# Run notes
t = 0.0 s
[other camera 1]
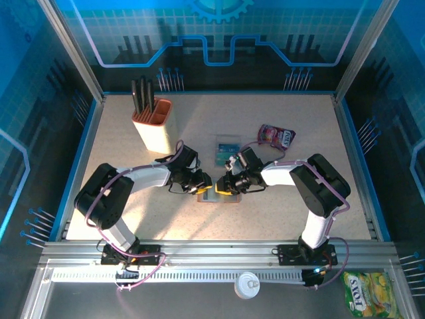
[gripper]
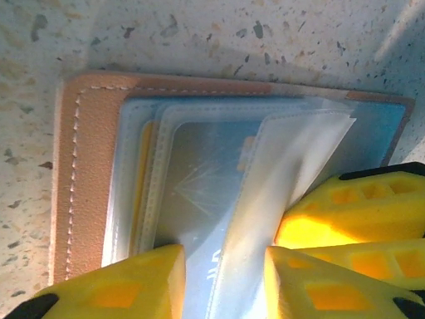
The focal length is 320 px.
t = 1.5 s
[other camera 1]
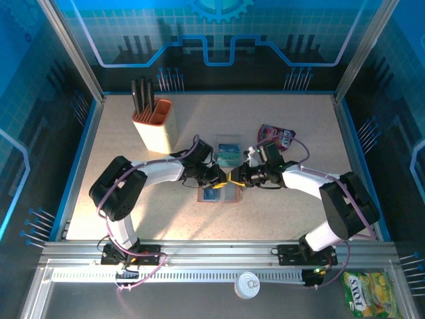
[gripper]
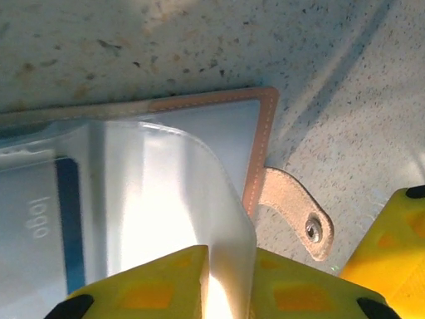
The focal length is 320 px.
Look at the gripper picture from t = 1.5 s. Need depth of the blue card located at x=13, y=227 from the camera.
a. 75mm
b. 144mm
a
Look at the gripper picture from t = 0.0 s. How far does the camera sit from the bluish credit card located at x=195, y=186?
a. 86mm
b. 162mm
a
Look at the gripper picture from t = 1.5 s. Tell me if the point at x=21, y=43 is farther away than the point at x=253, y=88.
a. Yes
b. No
b
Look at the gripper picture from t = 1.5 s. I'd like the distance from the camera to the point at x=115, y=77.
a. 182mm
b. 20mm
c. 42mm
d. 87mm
d
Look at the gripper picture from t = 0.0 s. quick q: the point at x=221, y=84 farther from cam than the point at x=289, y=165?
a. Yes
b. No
b
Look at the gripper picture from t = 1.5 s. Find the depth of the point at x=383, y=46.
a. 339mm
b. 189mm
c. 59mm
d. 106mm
b
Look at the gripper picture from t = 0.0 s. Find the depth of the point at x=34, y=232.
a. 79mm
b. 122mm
a
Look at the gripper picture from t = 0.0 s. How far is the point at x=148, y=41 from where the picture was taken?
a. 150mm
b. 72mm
b
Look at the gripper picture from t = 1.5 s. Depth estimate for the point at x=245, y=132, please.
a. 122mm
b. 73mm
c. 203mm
a
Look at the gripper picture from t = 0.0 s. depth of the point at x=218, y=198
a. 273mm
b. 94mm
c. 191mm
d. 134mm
b
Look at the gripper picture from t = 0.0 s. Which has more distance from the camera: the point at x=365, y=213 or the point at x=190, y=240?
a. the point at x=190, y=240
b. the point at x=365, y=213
b
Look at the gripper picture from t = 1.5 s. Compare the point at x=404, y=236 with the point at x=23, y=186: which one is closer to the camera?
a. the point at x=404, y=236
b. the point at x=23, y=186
b
